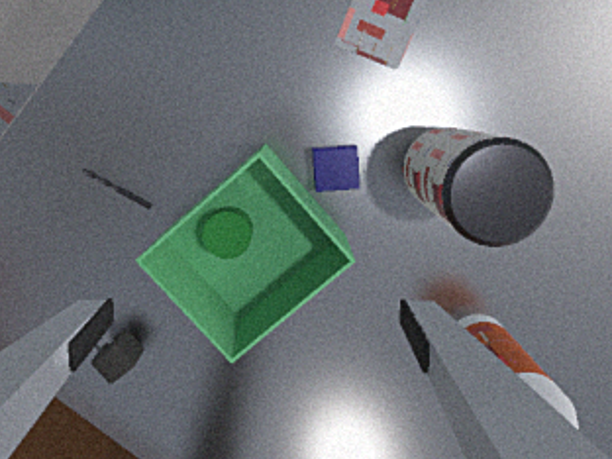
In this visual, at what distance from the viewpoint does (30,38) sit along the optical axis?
0.978 meters

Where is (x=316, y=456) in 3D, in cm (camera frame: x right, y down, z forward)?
(0.9, 19.8, 49.3)

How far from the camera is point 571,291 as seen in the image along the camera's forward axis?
46.1 cm

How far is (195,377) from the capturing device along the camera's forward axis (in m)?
0.473

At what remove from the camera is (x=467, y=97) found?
420mm

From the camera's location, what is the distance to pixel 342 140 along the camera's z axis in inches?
16.78

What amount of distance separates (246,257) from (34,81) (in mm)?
941

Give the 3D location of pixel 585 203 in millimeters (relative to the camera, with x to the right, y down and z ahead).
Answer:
(227, -23, 443)

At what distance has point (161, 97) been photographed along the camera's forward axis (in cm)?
41.5

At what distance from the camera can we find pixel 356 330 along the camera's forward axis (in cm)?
46.6

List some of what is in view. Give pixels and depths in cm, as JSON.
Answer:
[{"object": "card", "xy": [387, 4], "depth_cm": 40.1}, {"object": "cap", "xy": [228, 232], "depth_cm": 41.7}, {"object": "bin", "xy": [263, 271], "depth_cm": 44.8}, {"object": "plug", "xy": [116, 356], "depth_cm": 43.0}, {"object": "block", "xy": [336, 167], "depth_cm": 41.2}, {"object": "can", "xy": [481, 183], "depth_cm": 31.3}]

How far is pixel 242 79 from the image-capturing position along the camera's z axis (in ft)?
1.354

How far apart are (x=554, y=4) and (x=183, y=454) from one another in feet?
1.590
